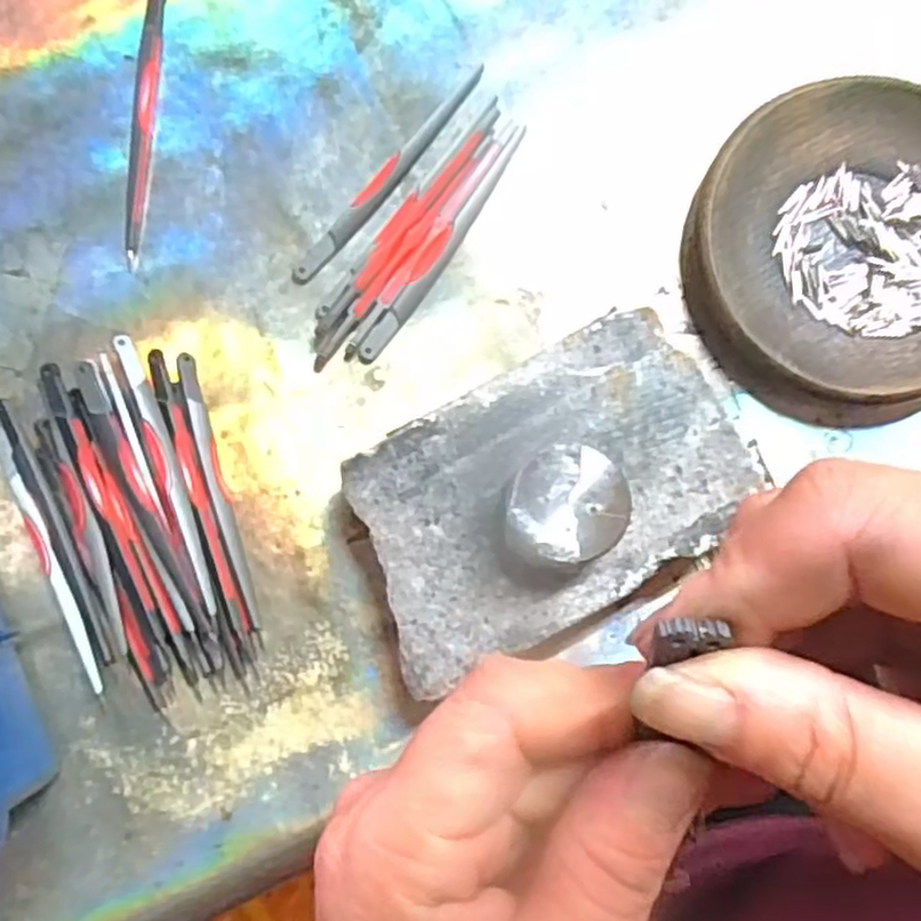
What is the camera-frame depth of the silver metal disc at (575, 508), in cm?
23.8
